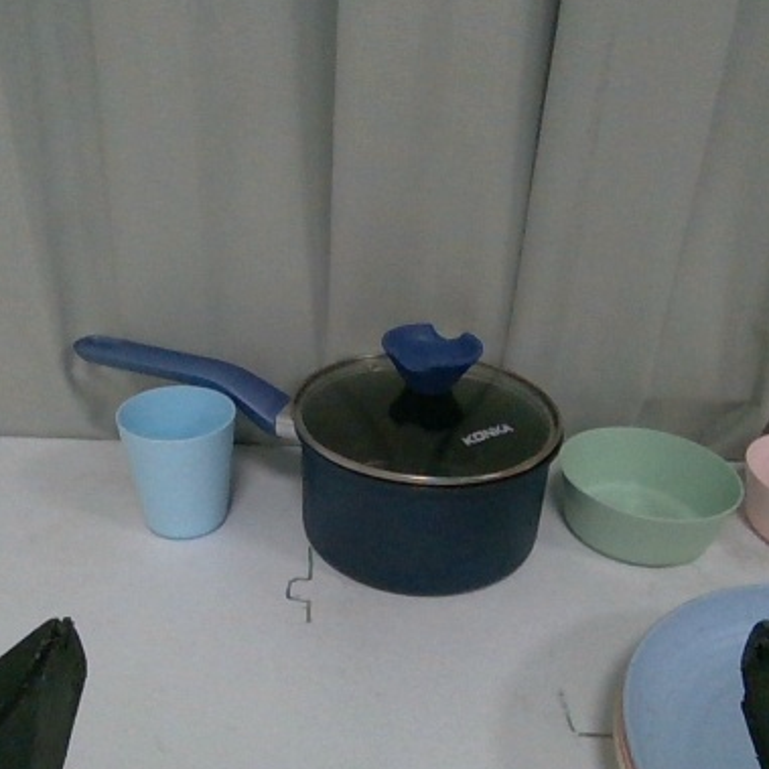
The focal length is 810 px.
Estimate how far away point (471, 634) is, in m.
0.478
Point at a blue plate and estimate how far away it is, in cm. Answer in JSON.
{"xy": [668, 692], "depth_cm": 40.9}
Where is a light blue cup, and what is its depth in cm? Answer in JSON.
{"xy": [193, 485], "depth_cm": 52.4}
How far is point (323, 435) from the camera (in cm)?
49.3
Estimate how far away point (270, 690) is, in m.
0.435
